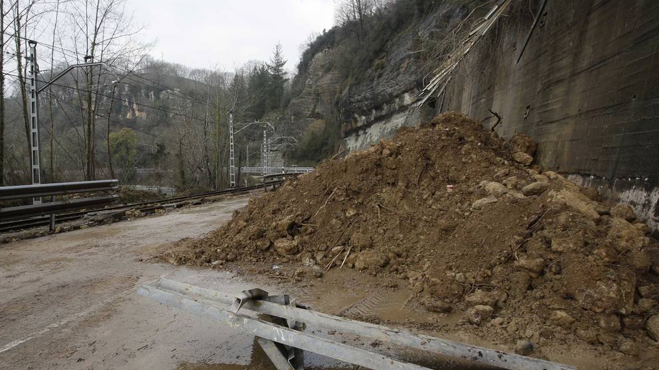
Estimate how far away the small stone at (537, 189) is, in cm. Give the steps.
Edge pixels: (521, 190), (548, 186)
Real span ≈ 35.9 cm
Span in the image = √((548 − 521)² + (190 − 186)²) = 27 px
Focal length ≈ 370 px
Distance from the camera = focal length × real span ÷ span in the image = 370 × 35.9 ÷ 27 = 492.0 cm
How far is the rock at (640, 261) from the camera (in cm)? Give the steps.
Edge pixels: (626, 261), (651, 261)
Real span ≈ 22.6 cm
Span in the image = 651 − 626 = 25 px
Distance from the camera = focal length × real span ÷ span in the image = 370 × 22.6 ÷ 25 = 334.5 cm
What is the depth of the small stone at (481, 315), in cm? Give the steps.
Edge pixels: (464, 314), (494, 314)
Real span ≈ 27.7 cm
Span in the image = 494 − 464 = 30 px
Distance from the camera = focal length × real span ÷ span in the image = 370 × 27.7 ÷ 30 = 341.6 cm
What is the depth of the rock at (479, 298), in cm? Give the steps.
Edge pixels: (465, 298), (497, 298)
Real span ≈ 32.3 cm
Span in the image = 497 − 465 = 32 px
Distance from the camera = focal length × real span ÷ span in the image = 370 × 32.3 ÷ 32 = 373.5 cm
